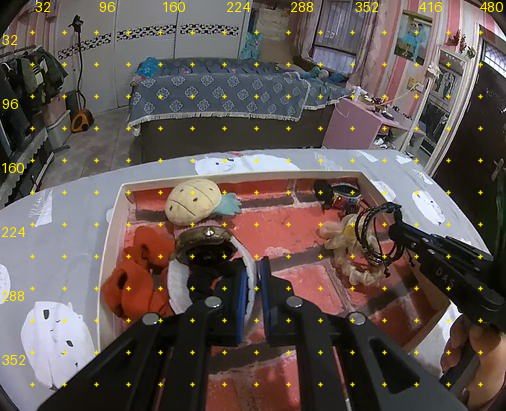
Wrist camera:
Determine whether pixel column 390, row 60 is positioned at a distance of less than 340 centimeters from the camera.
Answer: Yes
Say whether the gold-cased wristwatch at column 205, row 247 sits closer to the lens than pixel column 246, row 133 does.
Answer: Yes
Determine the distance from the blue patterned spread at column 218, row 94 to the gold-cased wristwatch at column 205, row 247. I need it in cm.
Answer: 132.1 centimeters
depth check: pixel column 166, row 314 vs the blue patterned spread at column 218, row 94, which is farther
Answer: The blue patterned spread at column 218, row 94
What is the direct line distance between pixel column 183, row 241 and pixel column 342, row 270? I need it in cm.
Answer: 15.8 centimeters
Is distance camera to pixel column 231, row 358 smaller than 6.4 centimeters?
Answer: No
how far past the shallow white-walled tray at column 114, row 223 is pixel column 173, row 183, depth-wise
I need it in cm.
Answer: 5.0 centimeters
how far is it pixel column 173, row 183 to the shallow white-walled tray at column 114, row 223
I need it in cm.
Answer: 7.9 centimeters
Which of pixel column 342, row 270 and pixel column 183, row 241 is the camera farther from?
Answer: Pixel column 342, row 270
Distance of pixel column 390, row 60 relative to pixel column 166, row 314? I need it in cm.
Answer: 277.6 centimeters
